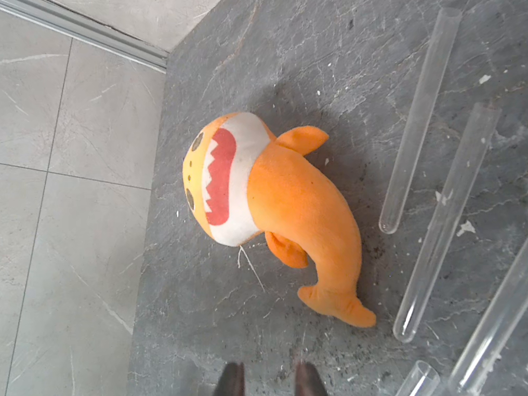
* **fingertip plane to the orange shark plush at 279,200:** 173 mm
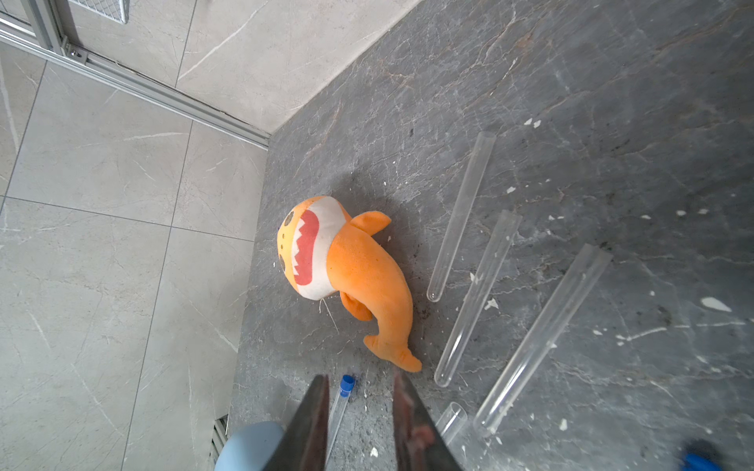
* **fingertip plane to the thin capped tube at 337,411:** 144 mm
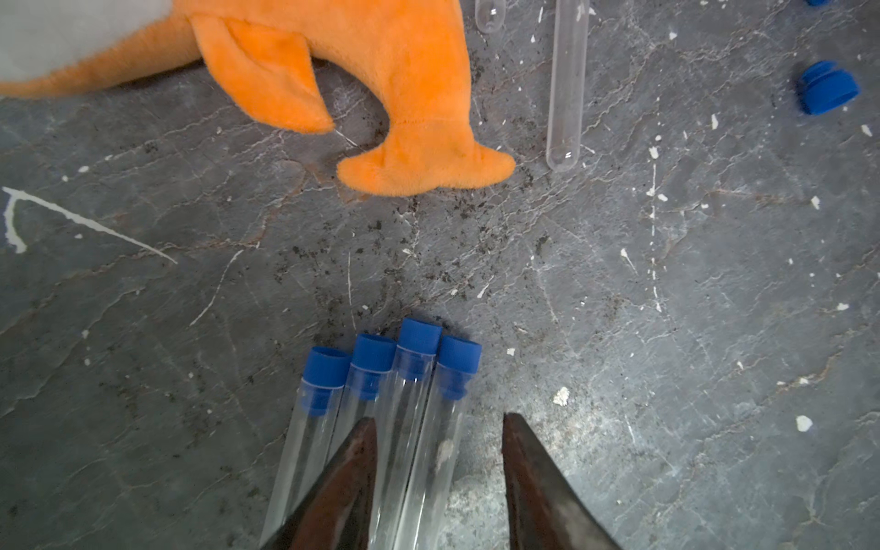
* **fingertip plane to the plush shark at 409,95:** 63 mm
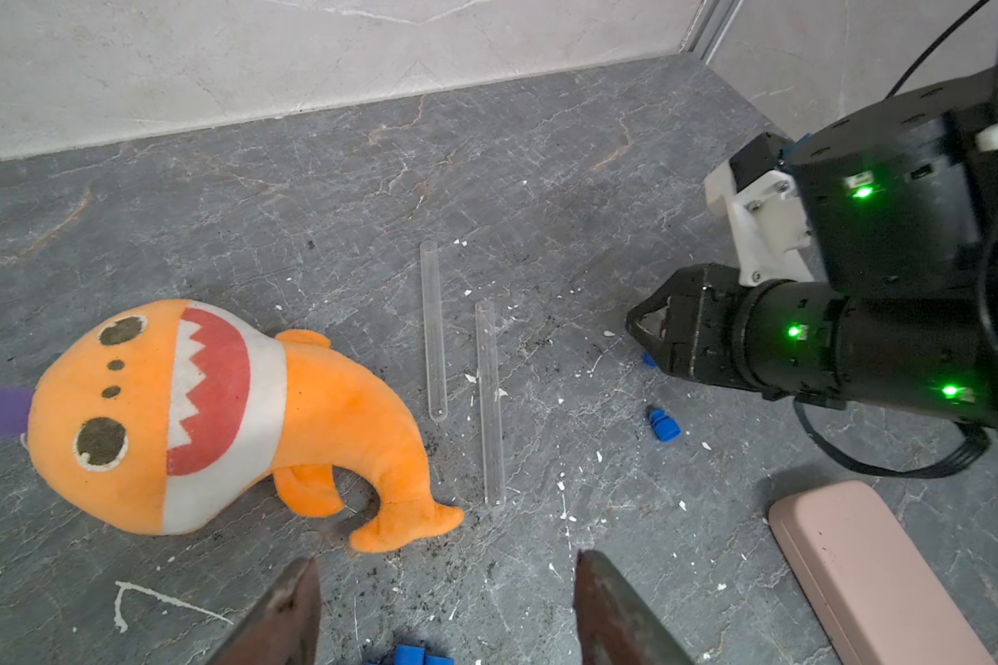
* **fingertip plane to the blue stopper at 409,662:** 75 mm
